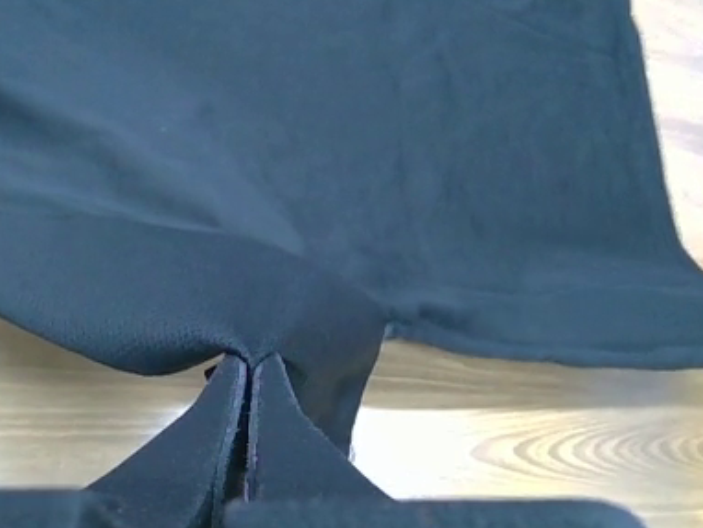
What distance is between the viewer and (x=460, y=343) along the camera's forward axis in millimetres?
447

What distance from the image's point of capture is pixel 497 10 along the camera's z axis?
1.916 feet

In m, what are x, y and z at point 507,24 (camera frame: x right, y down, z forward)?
(0.121, -0.188, 0.584)

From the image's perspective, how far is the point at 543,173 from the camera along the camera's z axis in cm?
55.0

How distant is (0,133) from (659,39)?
0.60 m

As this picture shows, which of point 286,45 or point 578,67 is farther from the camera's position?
point 578,67

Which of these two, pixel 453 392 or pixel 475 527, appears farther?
pixel 453 392

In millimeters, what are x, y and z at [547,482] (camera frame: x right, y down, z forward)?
(123, 138, 463)

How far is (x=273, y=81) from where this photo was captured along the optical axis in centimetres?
44.5

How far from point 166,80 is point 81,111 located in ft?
0.19

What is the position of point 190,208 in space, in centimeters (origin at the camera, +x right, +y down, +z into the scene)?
(-8.4, -2.9, 37.1)

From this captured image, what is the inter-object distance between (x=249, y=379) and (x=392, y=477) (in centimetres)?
29.7

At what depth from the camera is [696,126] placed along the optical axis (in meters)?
0.69

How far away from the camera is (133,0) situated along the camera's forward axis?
40.9 centimetres

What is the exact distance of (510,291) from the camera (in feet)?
1.60

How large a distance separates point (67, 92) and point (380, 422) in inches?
9.79

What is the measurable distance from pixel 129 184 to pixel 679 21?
601 mm

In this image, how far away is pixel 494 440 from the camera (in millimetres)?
450

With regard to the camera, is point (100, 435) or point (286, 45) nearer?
point (100, 435)

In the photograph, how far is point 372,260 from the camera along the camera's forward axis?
43.8 cm

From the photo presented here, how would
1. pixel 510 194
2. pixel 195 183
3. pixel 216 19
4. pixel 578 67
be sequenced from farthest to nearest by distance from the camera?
pixel 578 67 > pixel 510 194 > pixel 216 19 > pixel 195 183

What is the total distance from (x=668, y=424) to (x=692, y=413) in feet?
0.11

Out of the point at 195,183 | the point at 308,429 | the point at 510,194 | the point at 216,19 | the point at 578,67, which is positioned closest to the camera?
the point at 308,429
